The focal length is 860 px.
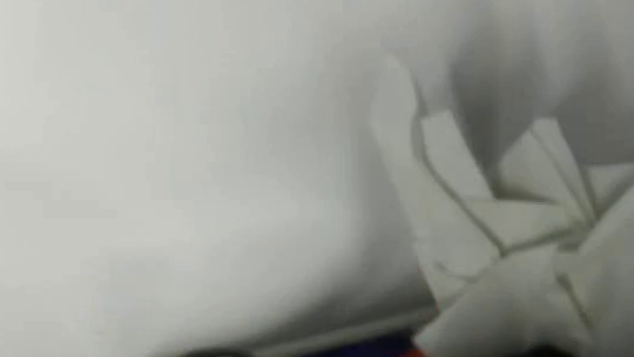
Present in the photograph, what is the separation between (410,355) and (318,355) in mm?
18

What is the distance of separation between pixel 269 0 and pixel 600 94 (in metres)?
0.086

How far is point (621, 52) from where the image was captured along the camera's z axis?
0.205 m

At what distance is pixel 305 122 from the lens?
222 mm

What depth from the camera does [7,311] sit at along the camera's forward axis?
0.780ft

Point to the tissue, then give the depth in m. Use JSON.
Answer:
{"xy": [633, 317], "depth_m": 0.129}

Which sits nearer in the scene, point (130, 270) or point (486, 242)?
point (486, 242)

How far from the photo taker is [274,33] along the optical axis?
0.225 metres

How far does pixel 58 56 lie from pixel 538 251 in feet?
0.493

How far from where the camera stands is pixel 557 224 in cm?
14.2

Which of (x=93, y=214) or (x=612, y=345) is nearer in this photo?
(x=612, y=345)

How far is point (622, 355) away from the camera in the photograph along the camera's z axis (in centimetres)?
12.8

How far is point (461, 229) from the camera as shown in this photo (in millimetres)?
148

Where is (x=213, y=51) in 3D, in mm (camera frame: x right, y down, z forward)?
(-26, -32, 228)

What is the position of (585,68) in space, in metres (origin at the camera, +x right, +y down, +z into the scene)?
(0.065, -0.027, 0.207)

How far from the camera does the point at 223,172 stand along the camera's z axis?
0.742ft

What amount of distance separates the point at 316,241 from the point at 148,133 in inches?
2.08
